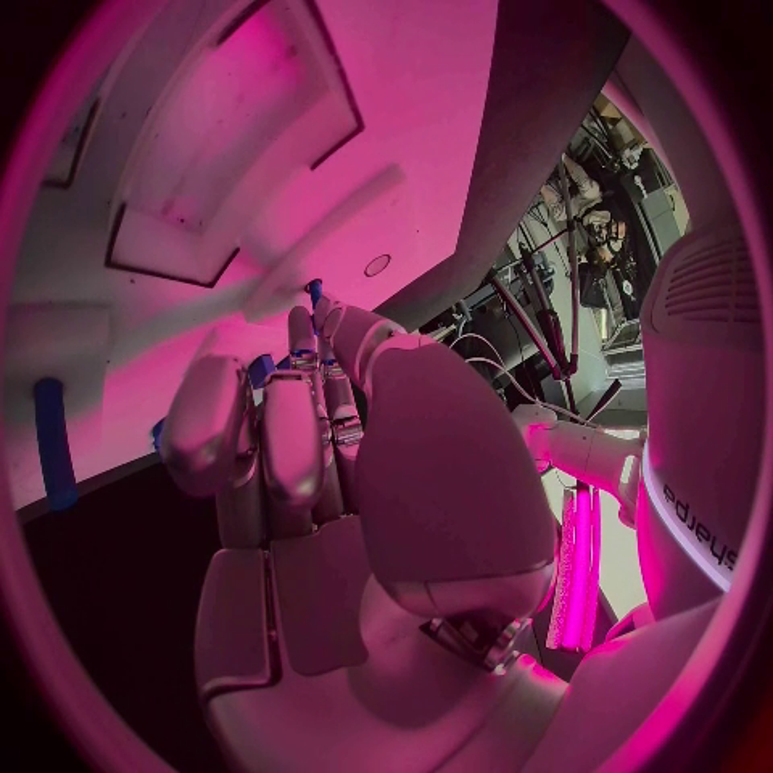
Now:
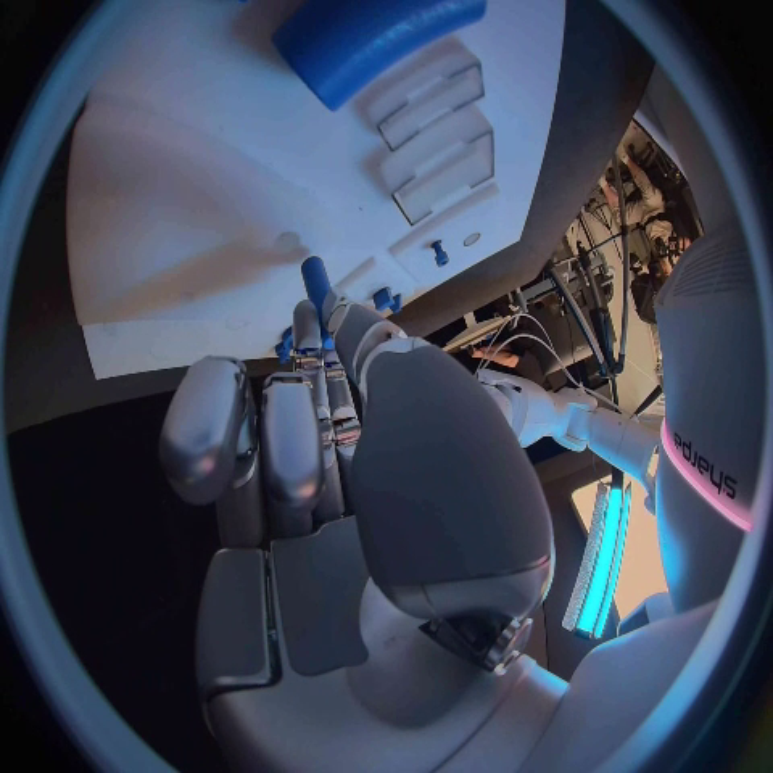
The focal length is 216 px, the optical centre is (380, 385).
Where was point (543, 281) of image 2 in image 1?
[484, 287]
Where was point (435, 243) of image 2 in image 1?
[313, 287]
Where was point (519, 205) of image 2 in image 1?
[449, 205]
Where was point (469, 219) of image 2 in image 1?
[364, 238]
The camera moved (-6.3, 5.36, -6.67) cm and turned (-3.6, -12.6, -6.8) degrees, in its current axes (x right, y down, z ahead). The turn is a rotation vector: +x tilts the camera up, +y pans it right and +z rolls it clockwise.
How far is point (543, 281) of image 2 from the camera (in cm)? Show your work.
In image 1: (484, 287)
Lens distortion: too large to triangulate
Estimated depth ≈ 107.5 cm
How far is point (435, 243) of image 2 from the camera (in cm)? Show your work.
In image 1: (313, 287)
Lens distortion: too large to triangulate
Estimated depth ≈ 19.8 cm
